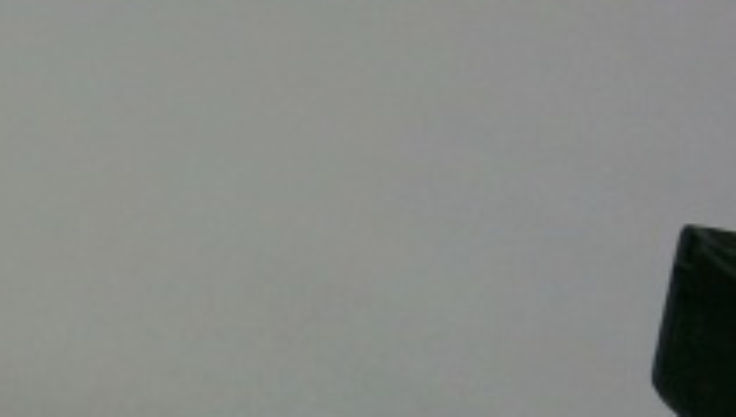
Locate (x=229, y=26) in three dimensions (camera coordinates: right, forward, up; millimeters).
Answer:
(-62, 335, 82)

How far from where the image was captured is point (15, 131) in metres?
0.268

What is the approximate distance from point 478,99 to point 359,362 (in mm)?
134

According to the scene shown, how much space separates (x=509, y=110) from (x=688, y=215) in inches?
2.80

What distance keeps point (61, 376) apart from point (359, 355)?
7.8 cm

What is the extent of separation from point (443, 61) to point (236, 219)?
124 mm

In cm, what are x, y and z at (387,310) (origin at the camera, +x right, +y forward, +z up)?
(0.4, 21.4, -2.8)

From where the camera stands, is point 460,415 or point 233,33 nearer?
point 460,415

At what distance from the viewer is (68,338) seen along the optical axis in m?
0.197

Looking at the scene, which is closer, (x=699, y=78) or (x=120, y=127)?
(x=120, y=127)

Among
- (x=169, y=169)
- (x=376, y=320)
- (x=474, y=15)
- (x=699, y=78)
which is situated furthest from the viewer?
(x=474, y=15)

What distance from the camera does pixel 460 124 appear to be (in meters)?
0.284

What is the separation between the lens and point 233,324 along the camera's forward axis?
0.206m

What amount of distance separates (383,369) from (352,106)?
12.2 cm

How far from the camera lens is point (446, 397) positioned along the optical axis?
7.65 inches

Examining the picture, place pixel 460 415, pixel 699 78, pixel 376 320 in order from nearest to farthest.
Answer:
1. pixel 460 415
2. pixel 376 320
3. pixel 699 78

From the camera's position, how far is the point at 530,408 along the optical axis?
0.637 feet

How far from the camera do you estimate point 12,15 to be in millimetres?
337

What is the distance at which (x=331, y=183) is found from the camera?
0.254 m

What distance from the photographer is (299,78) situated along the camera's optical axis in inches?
11.94

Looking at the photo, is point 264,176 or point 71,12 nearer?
point 264,176

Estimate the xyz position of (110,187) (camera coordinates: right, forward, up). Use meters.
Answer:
(-0.087, 0.246, 0.007)

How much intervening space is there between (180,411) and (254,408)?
0.018 m
